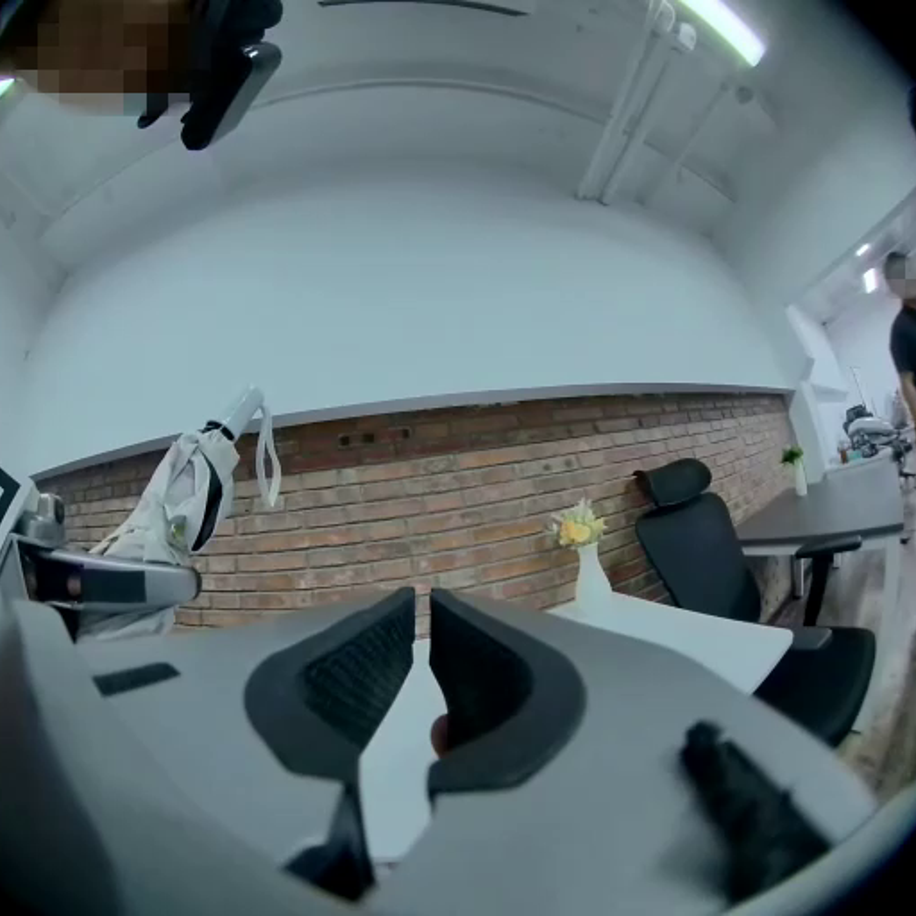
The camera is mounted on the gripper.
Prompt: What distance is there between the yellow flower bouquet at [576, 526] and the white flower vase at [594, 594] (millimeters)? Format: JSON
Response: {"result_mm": 209}

